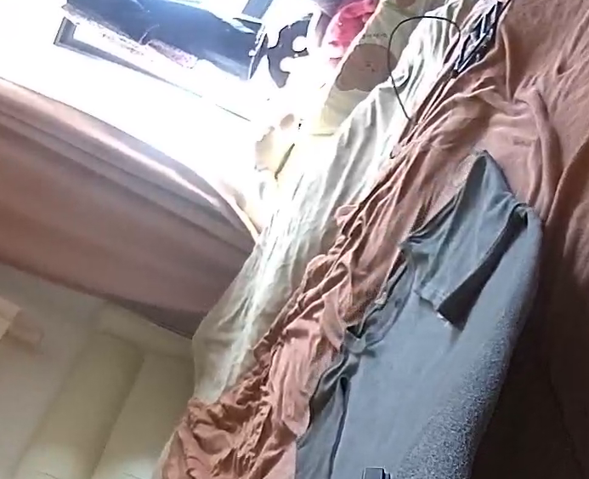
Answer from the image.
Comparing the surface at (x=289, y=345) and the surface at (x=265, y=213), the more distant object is the surface at (x=265, y=213).
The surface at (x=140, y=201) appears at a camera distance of 7 ft.
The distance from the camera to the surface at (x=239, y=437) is 4 ft.
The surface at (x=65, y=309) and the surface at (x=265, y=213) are 4 ft apart.
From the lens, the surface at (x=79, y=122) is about 6 ft away.
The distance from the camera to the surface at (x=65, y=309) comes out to 8 ft.
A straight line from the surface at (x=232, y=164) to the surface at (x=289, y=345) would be 3 ft long.
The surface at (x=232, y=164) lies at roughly 7 ft from the camera.
